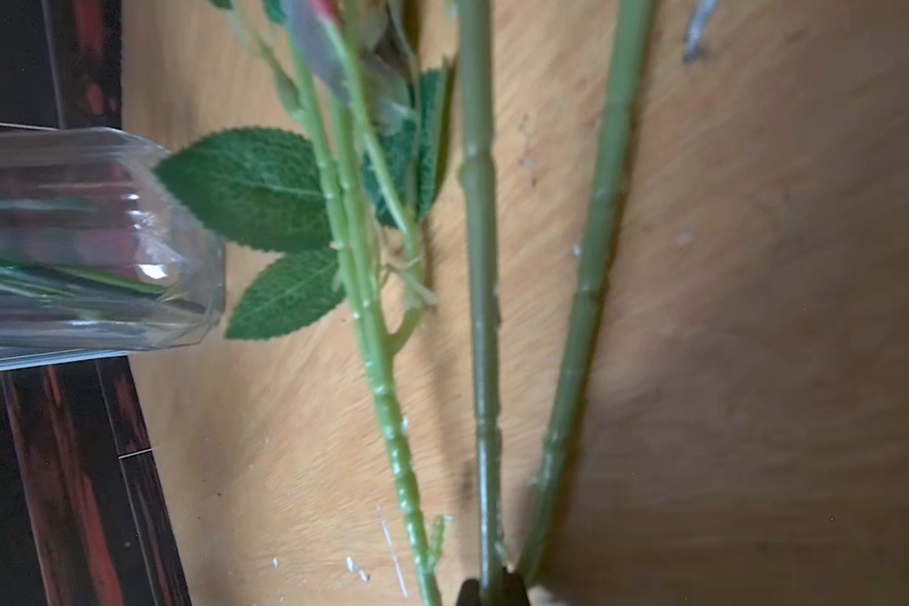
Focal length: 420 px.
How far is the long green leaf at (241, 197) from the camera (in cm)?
9.3
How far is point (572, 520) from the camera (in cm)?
8.8
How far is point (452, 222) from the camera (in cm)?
9.8
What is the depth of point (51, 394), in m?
0.698
